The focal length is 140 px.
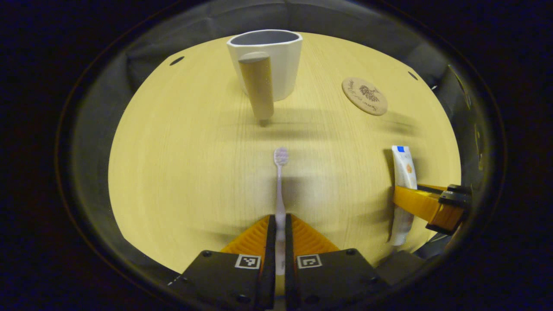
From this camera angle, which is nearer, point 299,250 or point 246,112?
point 299,250

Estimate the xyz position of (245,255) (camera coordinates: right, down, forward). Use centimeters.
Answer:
(-2.0, 6.7, 6.4)

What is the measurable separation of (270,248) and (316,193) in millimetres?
85

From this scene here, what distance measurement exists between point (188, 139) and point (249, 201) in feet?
0.396

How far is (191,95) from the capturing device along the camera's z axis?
0.172 metres

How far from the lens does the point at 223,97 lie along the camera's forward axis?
6.69 inches

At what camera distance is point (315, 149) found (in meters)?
0.154

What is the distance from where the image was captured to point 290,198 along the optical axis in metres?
0.141

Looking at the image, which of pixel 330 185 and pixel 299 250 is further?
pixel 330 185

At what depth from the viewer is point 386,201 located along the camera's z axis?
0.140 m

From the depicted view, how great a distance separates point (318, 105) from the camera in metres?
0.169

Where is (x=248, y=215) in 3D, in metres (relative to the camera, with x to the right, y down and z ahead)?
(-0.032, 0.068, 0.136)

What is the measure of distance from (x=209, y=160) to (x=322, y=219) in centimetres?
15.1

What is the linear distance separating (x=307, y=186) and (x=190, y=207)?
142 millimetres

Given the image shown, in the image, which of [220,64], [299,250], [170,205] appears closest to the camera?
[299,250]

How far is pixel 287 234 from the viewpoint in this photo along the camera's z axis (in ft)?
0.321

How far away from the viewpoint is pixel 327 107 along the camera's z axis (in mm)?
169

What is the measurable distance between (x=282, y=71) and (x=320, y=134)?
3.72 inches

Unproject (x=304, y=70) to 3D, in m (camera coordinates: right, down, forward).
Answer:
(0.045, -0.174, 0.187)

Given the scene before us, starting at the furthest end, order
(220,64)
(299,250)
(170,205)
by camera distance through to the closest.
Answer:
1. (220,64)
2. (170,205)
3. (299,250)

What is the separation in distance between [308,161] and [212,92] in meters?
0.181

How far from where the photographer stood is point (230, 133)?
0.157m
